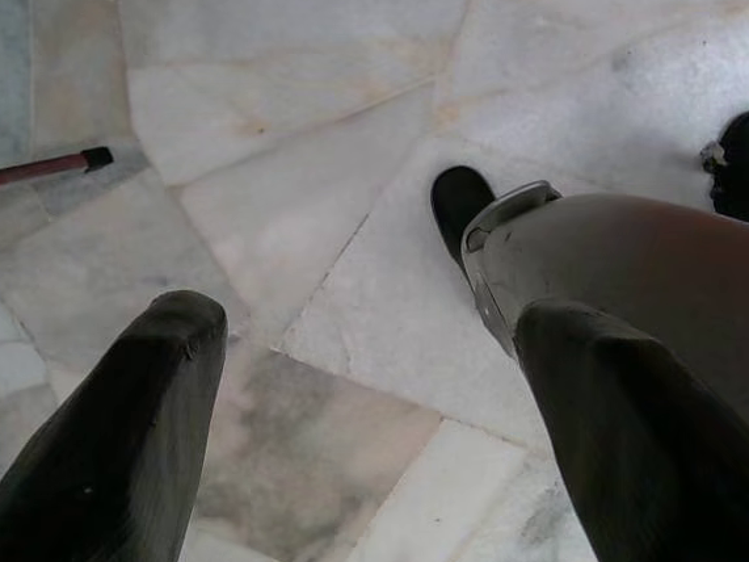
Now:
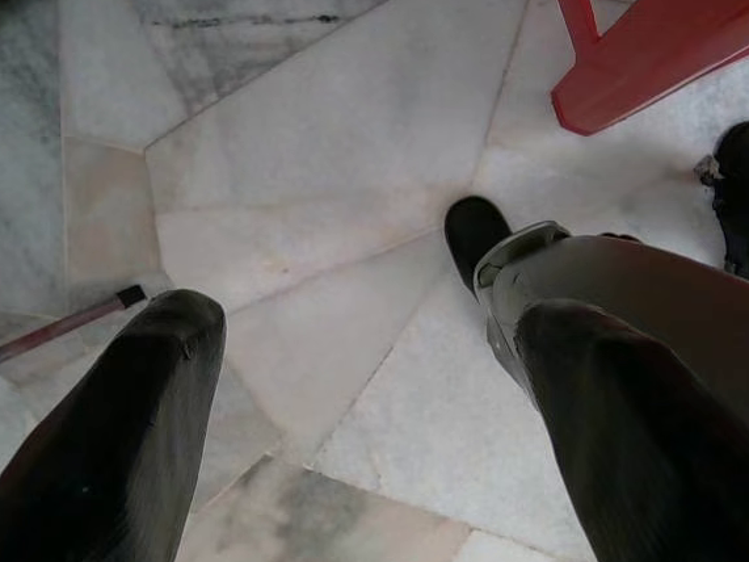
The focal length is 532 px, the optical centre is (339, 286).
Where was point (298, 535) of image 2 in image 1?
[263, 423]
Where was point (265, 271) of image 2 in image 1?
[238, 131]
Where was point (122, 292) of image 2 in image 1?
[87, 151]
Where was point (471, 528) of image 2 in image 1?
[442, 417]
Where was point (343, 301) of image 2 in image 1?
[318, 165]
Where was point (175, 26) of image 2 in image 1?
out of view
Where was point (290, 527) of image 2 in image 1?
[255, 414]
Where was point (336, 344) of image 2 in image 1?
[309, 213]
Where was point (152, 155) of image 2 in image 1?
[125, 3]
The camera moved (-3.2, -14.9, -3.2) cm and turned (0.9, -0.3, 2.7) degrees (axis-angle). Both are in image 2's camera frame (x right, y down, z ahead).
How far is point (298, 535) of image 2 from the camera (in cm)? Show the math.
Same point in image 1: (263, 423)
Lens distortion: small
Without the rotation = (263, 423) rotated by (-0.9, 0.3, -2.7) degrees = (272, 435)
Shift in y = 435 − 535 = -100 px
Pixels from centre = 435 − 286 = 149 px
Depth = (focal length × move down − pixels from centre × move ahead) / shift = (532 × (-14.9) − 149 × (-3.2)) / (-100) = (-7926.8 − (-476.8)) / (-100) = -7450 / (-100) = 74.5 cm
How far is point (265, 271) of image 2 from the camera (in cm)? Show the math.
Same point in image 1: (238, 131)
Lens distortion: small
Without the rotation = (238, 131) rotated by (-0.9, 0.3, -2.7) degrees = (234, 145)
Shift in y = 145 − 271 = -126 px
Pixels from centre = 145 − 286 = -141 px
Depth = (focal length × move down − pixels from centre × move ahead) / shift = (532 × (-14.9) − (-141) × (-3.2)) / (-126) = (-7926.8 − 451.2) / (-126) = -8378 / (-126) = 66.5 cm
